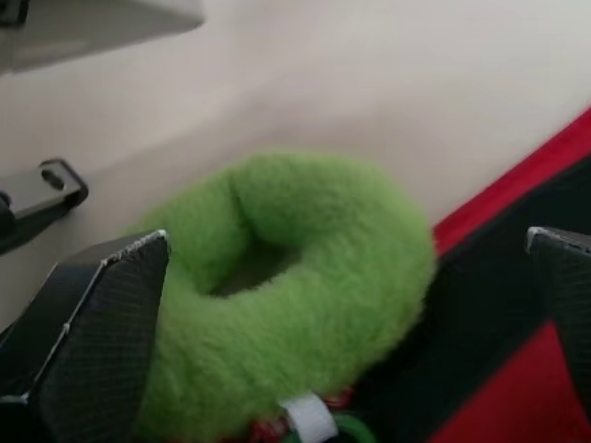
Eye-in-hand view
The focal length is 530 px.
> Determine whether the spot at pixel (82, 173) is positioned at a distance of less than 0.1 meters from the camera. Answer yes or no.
No
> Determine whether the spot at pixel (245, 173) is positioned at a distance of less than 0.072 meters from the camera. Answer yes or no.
No
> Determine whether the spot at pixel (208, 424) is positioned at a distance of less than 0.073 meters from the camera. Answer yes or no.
No
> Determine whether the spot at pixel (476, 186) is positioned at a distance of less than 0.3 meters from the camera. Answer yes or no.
Yes
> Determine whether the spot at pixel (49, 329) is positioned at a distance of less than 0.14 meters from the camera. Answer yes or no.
Yes
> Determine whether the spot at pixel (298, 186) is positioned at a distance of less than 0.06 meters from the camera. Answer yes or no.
No
